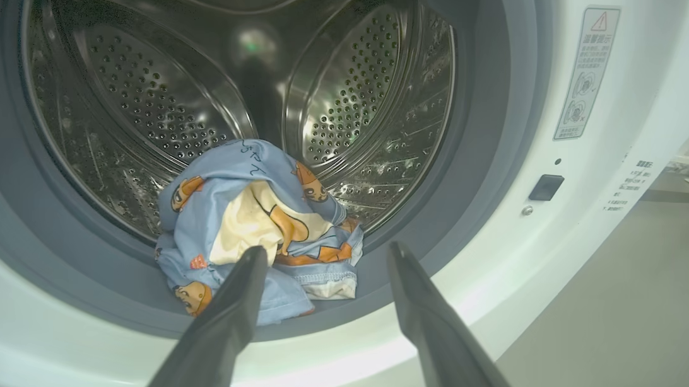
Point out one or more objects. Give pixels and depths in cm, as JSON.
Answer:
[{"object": "clothes", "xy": [253, 216], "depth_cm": 23.3}, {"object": "steel drum", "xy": [342, 84], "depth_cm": 53.5}]

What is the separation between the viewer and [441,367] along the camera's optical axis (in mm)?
61

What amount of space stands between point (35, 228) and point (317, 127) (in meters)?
0.449

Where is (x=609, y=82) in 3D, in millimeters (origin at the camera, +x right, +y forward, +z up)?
(171, 201, 72)

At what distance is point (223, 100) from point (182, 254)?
341 mm

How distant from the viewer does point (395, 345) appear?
0.312 meters

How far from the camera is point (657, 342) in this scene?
2.485 feet

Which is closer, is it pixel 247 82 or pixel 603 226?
pixel 603 226

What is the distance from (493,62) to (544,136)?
6.6 centimetres

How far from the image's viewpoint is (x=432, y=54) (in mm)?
484

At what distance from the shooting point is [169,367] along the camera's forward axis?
0.059 m

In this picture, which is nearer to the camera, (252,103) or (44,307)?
(44,307)

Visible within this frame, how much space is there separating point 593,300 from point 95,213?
1.137 m

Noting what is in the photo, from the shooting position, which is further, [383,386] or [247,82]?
[247,82]

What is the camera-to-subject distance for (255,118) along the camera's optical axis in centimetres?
51.5

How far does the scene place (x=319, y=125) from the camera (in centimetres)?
56.8

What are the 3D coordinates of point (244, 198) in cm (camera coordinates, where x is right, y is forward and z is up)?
(-7.5, 23.0, -0.4)

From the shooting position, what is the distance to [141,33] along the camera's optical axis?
0.423 m
